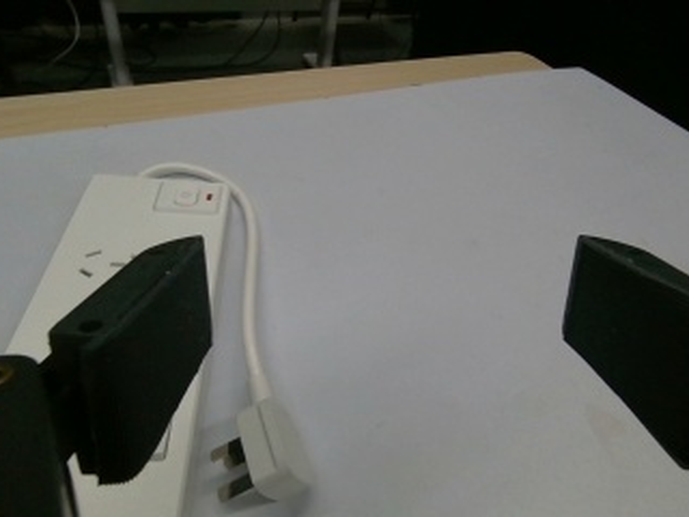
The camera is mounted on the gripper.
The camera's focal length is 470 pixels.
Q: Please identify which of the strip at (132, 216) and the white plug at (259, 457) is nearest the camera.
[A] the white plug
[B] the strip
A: A
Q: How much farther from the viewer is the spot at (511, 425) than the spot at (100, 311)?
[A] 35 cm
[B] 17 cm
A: B
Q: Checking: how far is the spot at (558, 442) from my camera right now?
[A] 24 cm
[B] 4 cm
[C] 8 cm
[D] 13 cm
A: A
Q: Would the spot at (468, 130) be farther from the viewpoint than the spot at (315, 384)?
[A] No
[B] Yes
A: B
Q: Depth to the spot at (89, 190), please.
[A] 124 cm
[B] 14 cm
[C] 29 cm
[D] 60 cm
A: C
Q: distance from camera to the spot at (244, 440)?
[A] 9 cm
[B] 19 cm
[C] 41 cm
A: B
